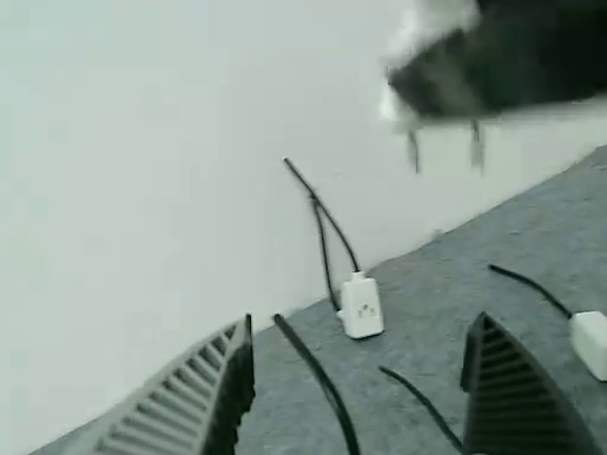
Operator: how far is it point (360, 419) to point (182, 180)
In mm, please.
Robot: 253 millimeters.
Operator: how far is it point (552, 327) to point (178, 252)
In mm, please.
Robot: 328 millimeters.
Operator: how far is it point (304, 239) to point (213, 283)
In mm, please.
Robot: 104 millimeters.
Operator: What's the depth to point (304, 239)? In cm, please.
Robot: 55.2 centimeters.
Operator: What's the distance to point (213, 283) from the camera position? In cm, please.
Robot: 51.7 centimeters.
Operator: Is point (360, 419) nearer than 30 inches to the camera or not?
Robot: Yes.
